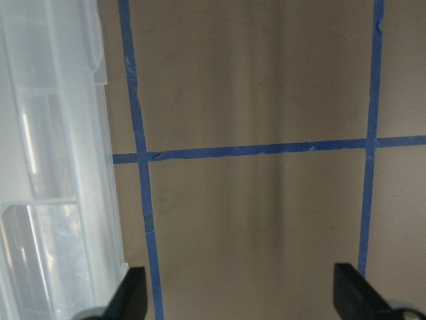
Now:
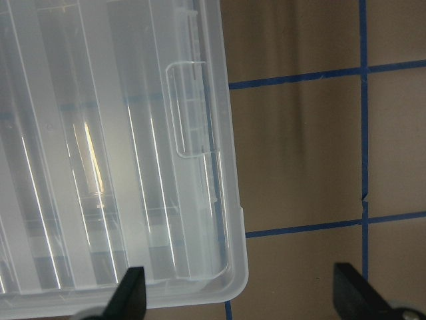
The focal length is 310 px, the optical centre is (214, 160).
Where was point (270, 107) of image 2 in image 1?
[238, 185]
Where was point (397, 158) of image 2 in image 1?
[404, 258]
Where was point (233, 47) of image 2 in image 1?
[188, 99]
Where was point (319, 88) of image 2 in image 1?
[308, 163]
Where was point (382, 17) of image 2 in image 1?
[403, 72]
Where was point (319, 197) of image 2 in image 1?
[297, 302]
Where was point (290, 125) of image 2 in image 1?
[264, 209]
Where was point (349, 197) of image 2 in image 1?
hidden
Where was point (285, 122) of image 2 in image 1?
[257, 206]
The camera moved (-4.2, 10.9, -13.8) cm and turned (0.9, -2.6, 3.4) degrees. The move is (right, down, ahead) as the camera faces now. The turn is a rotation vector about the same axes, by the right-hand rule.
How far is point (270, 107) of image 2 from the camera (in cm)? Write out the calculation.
In image 1: (238, 185)
Lens distortion: small
Without the rotation = (238, 185) rotated by (-0.9, 2.6, -3.4) degrees = (254, 188)
Parallax in y = 188 - 107 = 81 px
Pixels from centre = 188 - 160 = 28 px
Depth = (focal length * move down - pixels from centre * move ahead) / parallax = (310 * 10.9 - 28 * (-13.8)) / 81 = (3379 - (-386.4)) / 81 = 3765.4 / 81 = 46.5 cm
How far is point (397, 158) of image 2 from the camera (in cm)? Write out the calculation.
In image 1: (404, 258)
Lens distortion: small
Without the rotation = (404, 258) rotated by (-0.9, 2.6, -3.4) degrees = (431, 254)
Parallax in y = 254 - 158 = 96 px
Pixels from centre = 254 - 160 = 94 px
Depth = (focal length * move down - pixels from centre * move ahead) / parallax = (310 * 10.9 - 94 * (-13.8)) / 96 = (3379 - (-1297.2)) / 96 = 4676.2 / 96 = 48.7 cm
